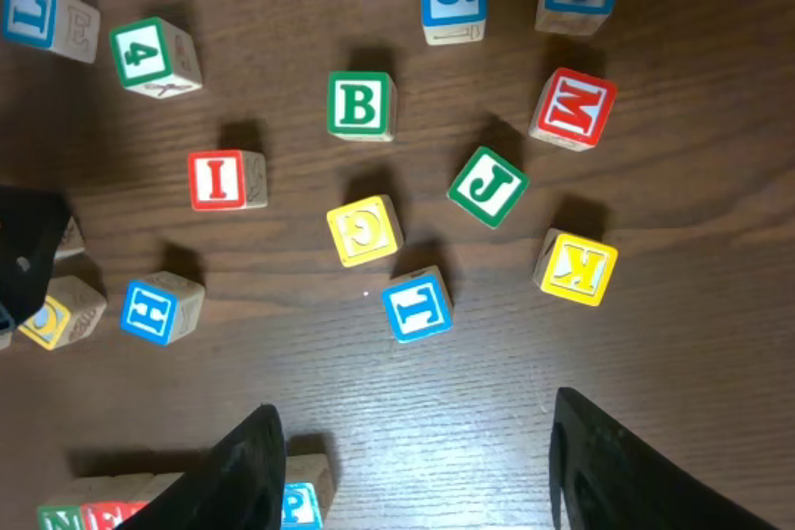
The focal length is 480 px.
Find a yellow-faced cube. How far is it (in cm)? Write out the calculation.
Position in the image: (361, 221)
Opposite edges: (335, 240), (396, 220)
Apparent size = √((396 − 335)² + (240 − 220)²) = 64 px
Physical size ≈ 3.3 cm
Distance from the camera = focal length × physical size / apparent size = 480 × 3.3 / 64 = 24.8 cm
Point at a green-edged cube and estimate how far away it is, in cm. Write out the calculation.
Position in the image: (361, 90)
Opposite edges: (362, 72), (362, 140)
Apparent size = 140 − 72 = 68 px
Physical size ≈ 3.2 cm
Distance from the camera = focal length × physical size / apparent size = 480 × 3.2 / 68 = 22.6 cm
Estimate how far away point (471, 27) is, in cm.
22.9
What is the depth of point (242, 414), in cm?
30.2
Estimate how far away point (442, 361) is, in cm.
28.0
